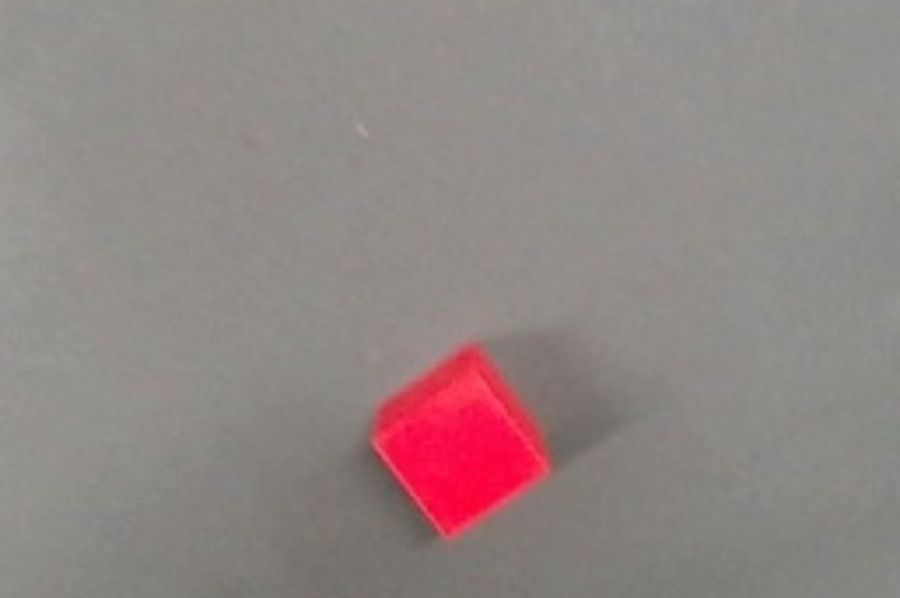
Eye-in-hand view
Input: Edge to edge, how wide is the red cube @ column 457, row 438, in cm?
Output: about 4.1 centimetres
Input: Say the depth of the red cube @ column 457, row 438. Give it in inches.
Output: about 15.0 inches
